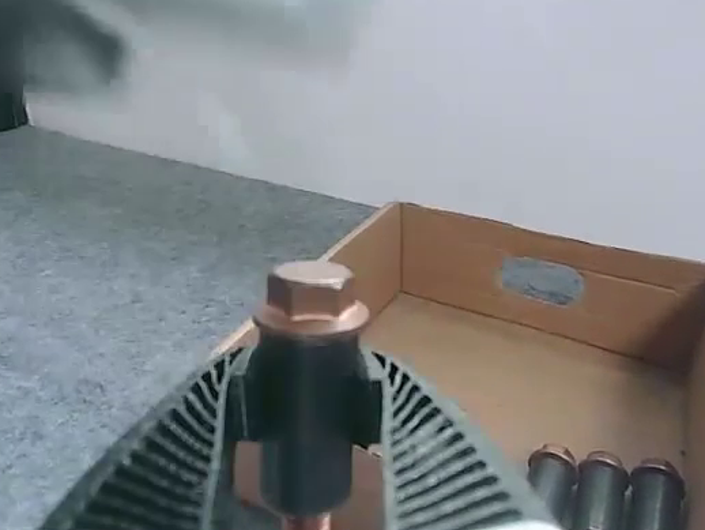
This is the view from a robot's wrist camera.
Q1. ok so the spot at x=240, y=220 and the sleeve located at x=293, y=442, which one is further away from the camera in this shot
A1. The spot at x=240, y=220.

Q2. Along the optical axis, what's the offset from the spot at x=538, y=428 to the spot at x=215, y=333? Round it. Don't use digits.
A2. Ten centimetres.

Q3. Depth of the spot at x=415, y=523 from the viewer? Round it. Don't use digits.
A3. Eight centimetres.

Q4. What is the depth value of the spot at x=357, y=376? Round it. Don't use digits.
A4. Twelve centimetres.

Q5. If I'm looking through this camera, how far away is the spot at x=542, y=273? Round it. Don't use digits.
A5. Forty-three centimetres.

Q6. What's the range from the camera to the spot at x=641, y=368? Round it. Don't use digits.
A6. Thirty-two centimetres.

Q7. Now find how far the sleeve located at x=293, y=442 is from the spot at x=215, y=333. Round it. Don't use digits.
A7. Twenty-seven centimetres.

